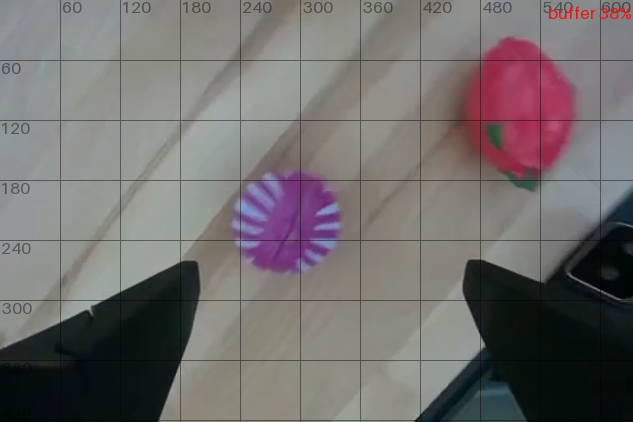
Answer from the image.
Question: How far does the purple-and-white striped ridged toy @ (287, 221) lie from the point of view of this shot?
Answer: about 0.180 m

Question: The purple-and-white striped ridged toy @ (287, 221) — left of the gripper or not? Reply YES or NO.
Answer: YES

